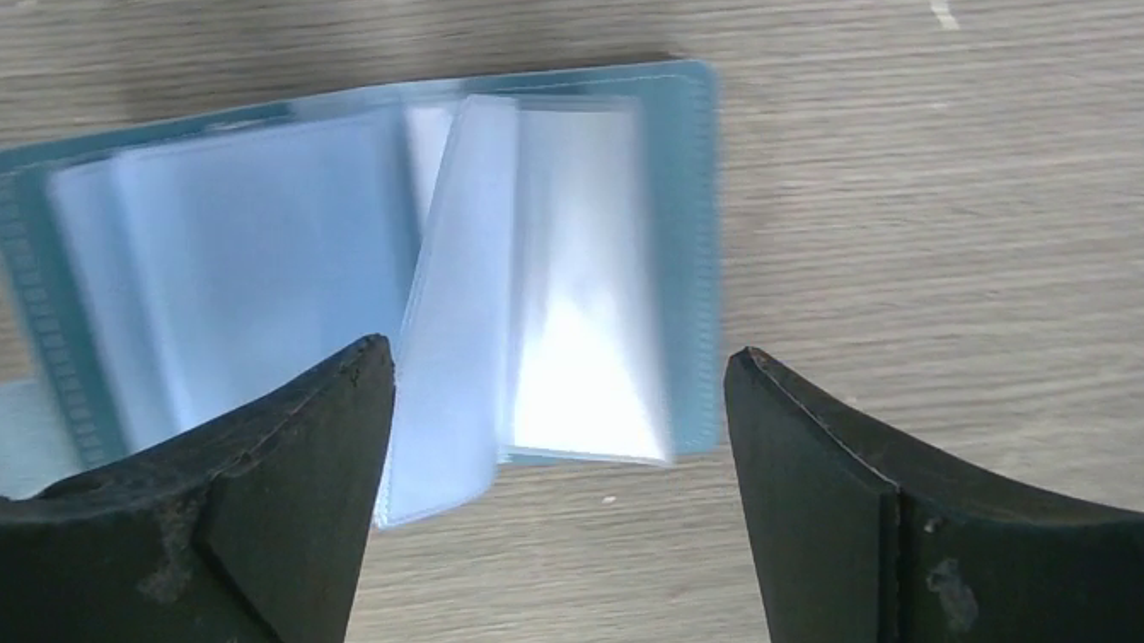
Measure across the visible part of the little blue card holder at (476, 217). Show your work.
Real span ≈ 17.9 cm
Opposite edges: (38, 363), (717, 250)
Span in pixels = √((717 − 38)² + (363 − 250)²) = 688 px
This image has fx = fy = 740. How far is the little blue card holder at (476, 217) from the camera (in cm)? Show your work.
Depth = focal length × real span ÷ span in pixels = 740 × 17.9 ÷ 688 = 19.3 cm
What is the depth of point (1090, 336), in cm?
21.5
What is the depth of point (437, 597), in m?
0.226
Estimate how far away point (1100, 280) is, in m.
0.209
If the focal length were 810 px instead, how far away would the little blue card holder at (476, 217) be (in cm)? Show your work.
Depth = focal length × real span ÷ span in pixels = 810 × 17.9 ÷ 688 = 21.1 cm
